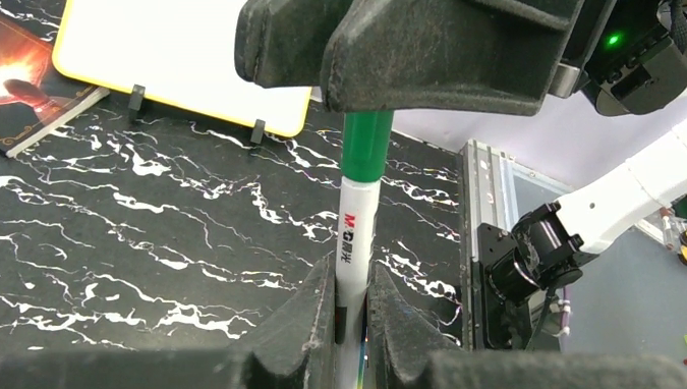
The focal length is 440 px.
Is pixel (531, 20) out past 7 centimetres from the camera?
yep
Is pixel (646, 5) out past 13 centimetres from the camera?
yep
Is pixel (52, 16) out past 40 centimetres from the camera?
yep
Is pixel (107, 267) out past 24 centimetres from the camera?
yep
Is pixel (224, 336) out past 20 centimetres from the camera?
yep
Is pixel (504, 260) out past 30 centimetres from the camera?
yep
